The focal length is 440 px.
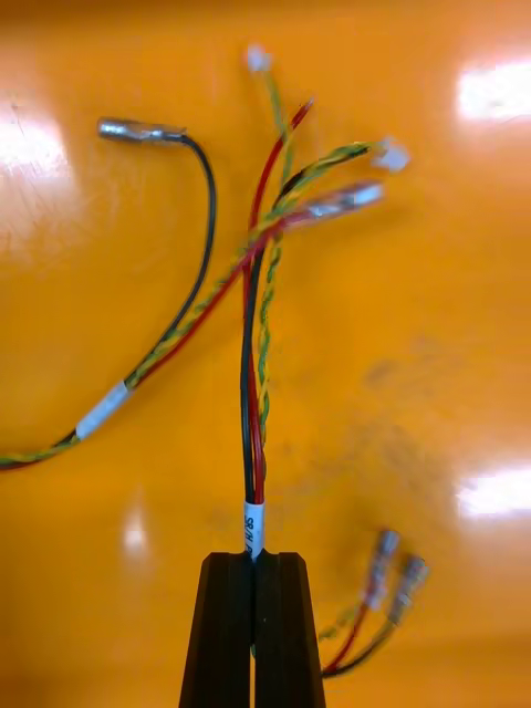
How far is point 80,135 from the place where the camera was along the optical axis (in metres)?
0.116

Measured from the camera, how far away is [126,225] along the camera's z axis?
12.3cm

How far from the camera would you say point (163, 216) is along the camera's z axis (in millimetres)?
122

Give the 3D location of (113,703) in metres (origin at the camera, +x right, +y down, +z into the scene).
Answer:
(-0.059, 0.145, 0.180)

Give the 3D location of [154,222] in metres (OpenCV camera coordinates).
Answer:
(-0.029, -0.037, 0.123)

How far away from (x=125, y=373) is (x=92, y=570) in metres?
0.079

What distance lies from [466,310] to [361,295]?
0.033 meters

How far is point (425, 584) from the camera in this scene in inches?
6.44

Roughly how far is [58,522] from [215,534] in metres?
0.055

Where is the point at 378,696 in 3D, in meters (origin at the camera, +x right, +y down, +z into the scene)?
(0.051, 0.143, 0.181)

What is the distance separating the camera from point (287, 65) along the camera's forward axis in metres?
0.112

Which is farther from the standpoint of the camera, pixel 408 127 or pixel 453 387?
pixel 453 387

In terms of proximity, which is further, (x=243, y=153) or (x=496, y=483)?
(x=496, y=483)

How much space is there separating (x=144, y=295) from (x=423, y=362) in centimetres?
8.8

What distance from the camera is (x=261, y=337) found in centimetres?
13.3

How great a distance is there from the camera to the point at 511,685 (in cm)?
17.9

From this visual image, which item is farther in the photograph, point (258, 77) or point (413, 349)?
point (413, 349)

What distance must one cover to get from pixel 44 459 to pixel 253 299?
0.088 metres

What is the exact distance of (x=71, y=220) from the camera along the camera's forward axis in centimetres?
12.2

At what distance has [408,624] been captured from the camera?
16.9 centimetres

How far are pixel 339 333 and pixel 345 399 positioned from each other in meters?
0.022
